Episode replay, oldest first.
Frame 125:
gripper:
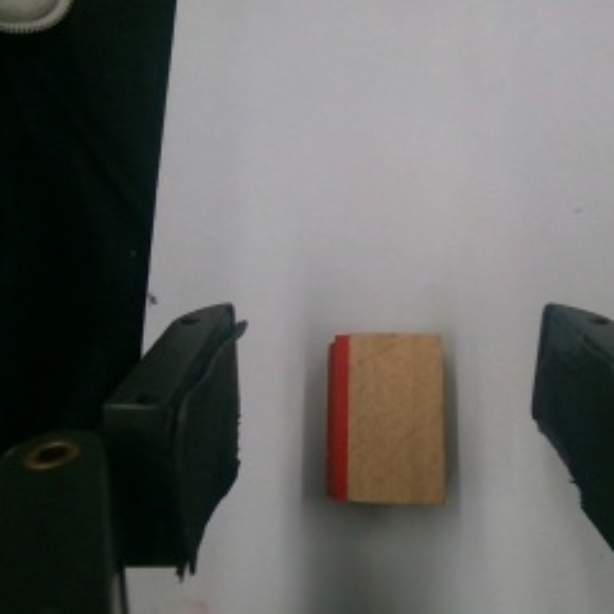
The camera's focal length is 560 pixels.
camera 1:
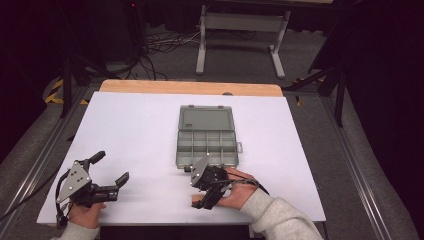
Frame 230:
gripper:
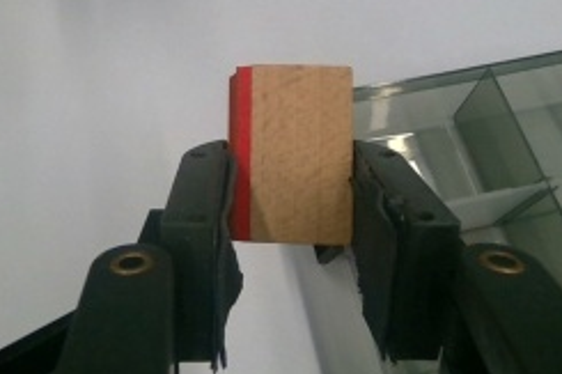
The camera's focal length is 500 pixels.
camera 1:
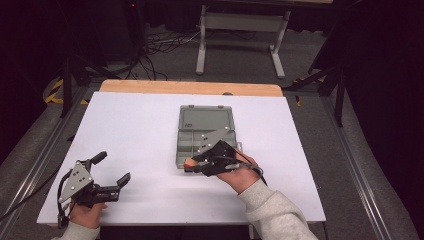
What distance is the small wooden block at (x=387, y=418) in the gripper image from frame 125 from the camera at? 11.8 centimeters
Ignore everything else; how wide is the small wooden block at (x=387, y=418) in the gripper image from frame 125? 2.5 centimeters
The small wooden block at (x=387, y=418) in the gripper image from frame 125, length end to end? 3.5 centimeters
